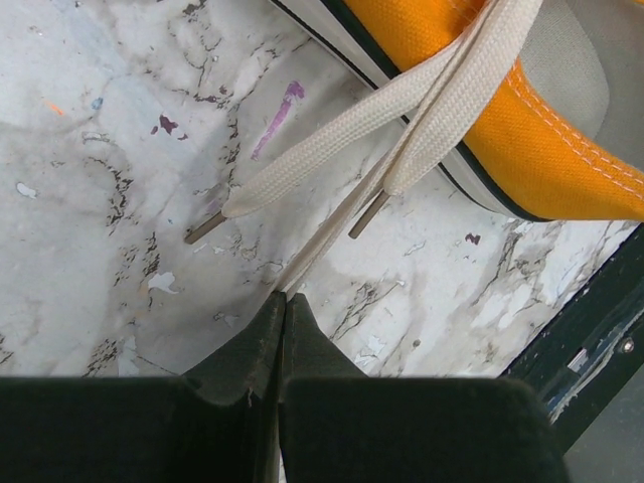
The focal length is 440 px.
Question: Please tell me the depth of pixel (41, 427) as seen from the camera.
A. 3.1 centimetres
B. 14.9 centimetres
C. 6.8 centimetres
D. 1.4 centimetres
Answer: A

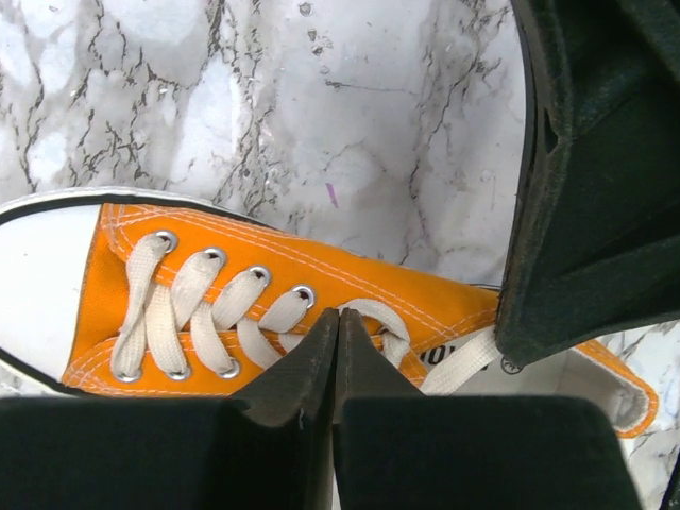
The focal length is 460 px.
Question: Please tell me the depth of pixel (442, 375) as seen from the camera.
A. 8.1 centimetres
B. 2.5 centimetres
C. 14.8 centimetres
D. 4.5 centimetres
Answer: C

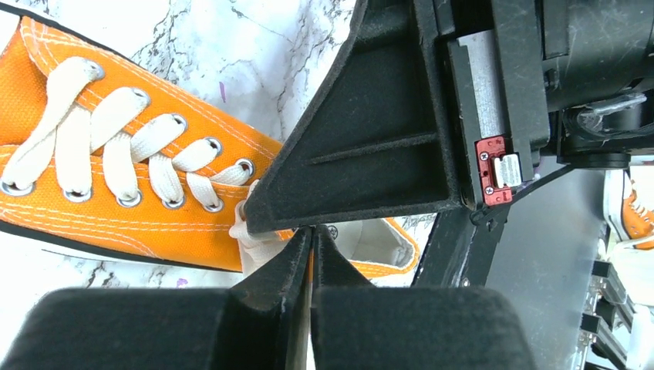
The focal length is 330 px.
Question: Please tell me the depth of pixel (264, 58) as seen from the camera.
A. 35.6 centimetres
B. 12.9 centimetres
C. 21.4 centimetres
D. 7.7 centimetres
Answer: C

